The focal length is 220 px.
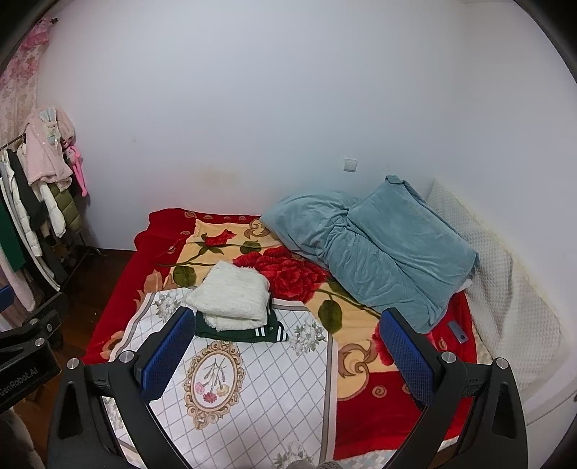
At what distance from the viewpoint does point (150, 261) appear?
0.989 meters

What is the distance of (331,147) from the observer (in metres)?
1.171

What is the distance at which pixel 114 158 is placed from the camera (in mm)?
1076

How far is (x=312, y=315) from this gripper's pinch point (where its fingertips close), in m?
0.788

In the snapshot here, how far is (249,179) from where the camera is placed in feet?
4.194

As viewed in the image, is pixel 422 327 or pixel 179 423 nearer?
pixel 179 423

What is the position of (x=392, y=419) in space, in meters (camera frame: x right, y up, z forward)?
(0.363, -0.587, 0.515)

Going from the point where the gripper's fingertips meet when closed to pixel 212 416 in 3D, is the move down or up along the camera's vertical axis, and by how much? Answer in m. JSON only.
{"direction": "down", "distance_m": 0.487}

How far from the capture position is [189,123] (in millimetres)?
1031

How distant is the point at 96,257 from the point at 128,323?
1.353 meters

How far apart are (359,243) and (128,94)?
1556 millimetres

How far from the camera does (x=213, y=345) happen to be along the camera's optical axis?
71.9 cm

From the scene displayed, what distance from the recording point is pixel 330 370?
685 millimetres

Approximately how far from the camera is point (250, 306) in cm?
71.1

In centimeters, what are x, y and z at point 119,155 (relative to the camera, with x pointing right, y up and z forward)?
(-109.3, 59.8, 107.1)

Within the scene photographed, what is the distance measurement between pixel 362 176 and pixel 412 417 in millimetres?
1298

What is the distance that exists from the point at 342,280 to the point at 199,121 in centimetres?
112.5

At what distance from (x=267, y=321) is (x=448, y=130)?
1.580m

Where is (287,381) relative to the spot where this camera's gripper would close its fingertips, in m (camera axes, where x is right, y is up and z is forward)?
(0.006, -0.413, 0.515)

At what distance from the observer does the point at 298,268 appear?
107.7cm

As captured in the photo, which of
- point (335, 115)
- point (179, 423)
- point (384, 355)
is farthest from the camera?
point (335, 115)

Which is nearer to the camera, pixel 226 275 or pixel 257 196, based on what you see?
pixel 226 275

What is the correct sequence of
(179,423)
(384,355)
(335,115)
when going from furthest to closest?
1. (335,115)
2. (384,355)
3. (179,423)

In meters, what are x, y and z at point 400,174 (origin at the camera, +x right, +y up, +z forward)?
(0.752, 0.470, 1.269)

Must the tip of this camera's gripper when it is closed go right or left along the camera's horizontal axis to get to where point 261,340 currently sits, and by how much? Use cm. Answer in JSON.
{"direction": "left", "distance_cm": 8.8}

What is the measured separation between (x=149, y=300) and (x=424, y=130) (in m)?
1.777
